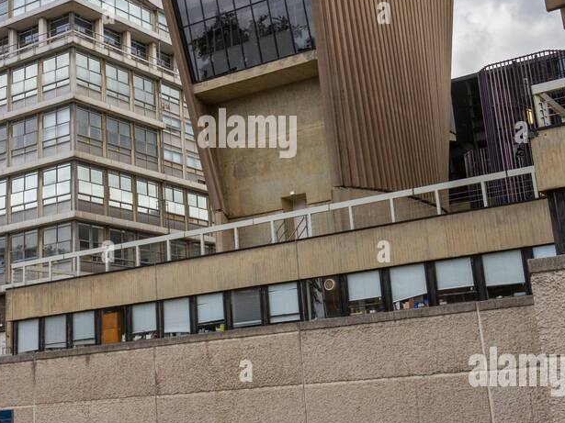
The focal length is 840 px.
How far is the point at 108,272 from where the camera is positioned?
3184 centimetres

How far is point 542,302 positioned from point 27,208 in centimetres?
4665

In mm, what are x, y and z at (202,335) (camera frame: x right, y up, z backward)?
(-2690, -4137, -28097)

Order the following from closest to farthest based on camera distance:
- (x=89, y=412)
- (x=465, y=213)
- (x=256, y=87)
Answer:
1. (x=465, y=213)
2. (x=89, y=412)
3. (x=256, y=87)

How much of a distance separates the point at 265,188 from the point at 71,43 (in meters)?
26.9

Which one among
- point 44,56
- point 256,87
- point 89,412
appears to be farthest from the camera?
point 44,56

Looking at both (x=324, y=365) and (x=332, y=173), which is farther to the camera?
(x=332, y=173)

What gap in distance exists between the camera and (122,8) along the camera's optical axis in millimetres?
64774

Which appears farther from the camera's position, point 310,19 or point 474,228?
point 310,19

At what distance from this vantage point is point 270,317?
27996 mm

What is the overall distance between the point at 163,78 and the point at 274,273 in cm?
4183

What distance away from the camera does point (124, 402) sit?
29366mm

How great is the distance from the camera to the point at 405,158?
37.9 meters

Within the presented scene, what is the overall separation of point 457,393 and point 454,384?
232 mm

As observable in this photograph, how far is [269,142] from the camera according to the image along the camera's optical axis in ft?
124

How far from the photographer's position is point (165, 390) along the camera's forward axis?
28.5 metres

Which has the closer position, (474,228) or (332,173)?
(474,228)

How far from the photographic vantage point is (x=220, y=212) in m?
38.0

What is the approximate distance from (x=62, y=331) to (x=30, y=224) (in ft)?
83.6

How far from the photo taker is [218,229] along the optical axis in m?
31.2

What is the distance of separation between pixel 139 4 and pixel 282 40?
34357 millimetres

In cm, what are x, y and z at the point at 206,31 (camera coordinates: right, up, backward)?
(-351, 826, -3794)

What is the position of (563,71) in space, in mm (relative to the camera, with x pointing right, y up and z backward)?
(22385, 11252, -67351)
